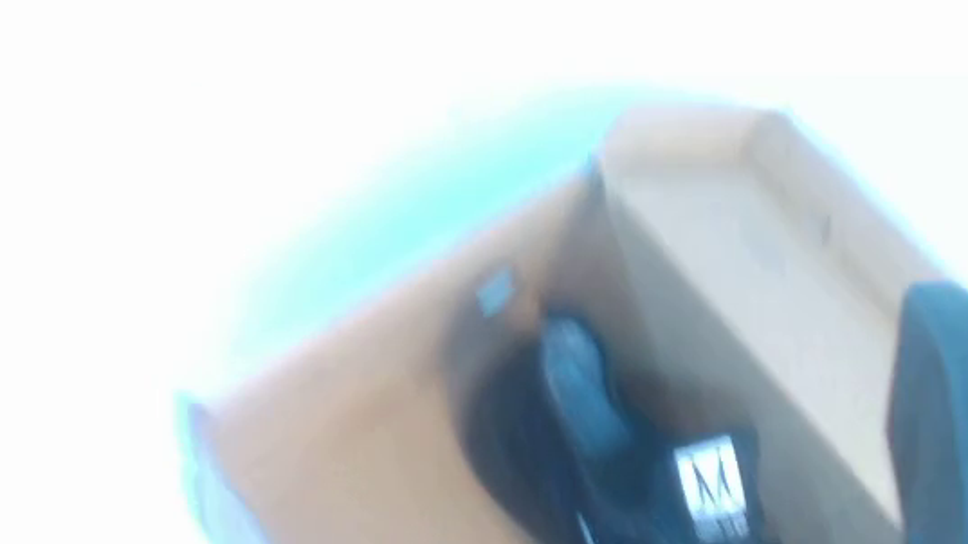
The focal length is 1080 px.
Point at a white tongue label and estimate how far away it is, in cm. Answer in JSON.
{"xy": [707, 463], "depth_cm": 45.2}
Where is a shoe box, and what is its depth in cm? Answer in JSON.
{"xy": [739, 278], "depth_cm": 51.2}
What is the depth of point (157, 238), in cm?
56.6
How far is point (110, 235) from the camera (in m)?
0.561
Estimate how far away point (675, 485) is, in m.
0.456
